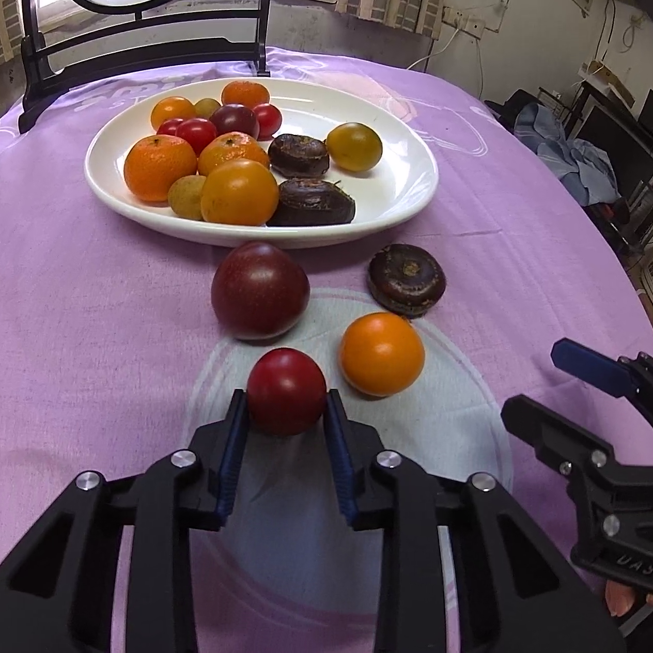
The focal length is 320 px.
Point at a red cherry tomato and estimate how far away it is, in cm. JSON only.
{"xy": [284, 386], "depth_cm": 10.5}
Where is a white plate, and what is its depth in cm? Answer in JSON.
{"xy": [402, 183], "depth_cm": 20.5}
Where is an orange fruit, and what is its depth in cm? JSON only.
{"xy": [158, 161], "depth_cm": 15.0}
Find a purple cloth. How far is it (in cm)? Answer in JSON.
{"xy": [49, 339], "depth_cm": 13.0}
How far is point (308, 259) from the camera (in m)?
0.17
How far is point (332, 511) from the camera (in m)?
0.11
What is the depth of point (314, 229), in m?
0.13
